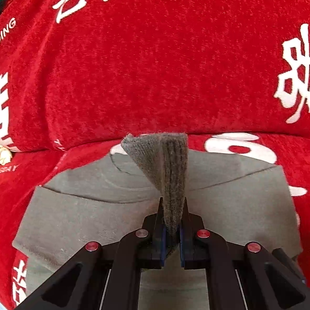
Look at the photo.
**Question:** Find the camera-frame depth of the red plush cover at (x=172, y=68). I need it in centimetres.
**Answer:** 22 centimetres.

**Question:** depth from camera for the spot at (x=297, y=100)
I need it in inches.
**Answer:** 8 inches.

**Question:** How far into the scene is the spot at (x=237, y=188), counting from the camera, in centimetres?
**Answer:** 21 centimetres.

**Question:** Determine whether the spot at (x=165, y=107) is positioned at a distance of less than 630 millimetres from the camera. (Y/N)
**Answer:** Y.

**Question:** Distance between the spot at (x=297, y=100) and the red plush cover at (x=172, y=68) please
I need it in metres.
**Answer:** 0.24 metres.

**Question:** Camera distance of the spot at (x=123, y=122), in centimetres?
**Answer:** 30 centimetres.

